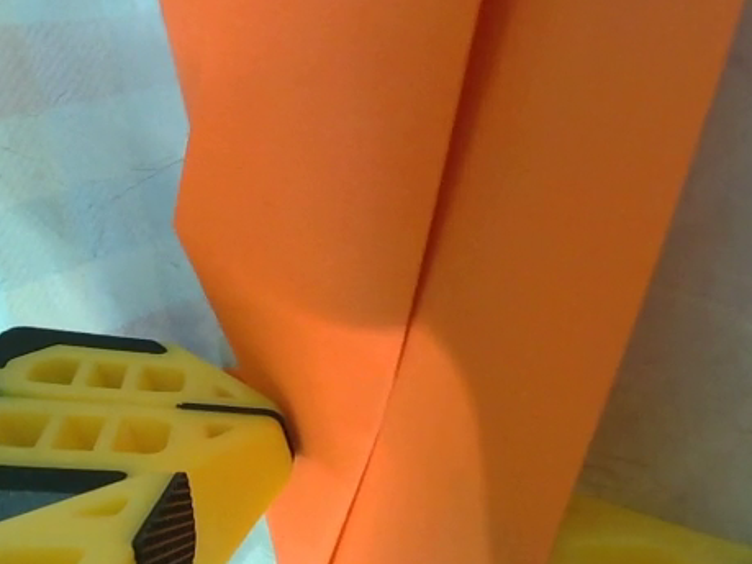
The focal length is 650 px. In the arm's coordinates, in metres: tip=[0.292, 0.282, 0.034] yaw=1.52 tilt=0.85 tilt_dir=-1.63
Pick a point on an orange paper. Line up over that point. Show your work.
Orange paper: at (436, 312)
Going straight down, the gripper lands at: (410, 444)
Offset right in the image ≈ 0.002 m
Offset up in the image ≈ 0.025 m
Image right, in the arm's axes = (cos(yaw), sin(yaw)) = (cos(1.52), sin(1.52)) = (0.051, 0.999)
Image up, in the arm's axes = (-sin(yaw), cos(yaw)) = (-0.999, 0.051)
Move = offset right × image right + offset up × image up = 0.002 × (0.051, 0.999) + 0.025 × (-0.999, 0.051) = (-0.025, 0.003) m
Target = tip + move = (0.292, 0.282) + (-0.025, 0.003) = (0.267, 0.285) m
Length of the move = √((-0.025)² + 0.003²) = 0.025 m
Lined up before moving (within 0.02 m)? 0.025 ≥ 0.02, so no
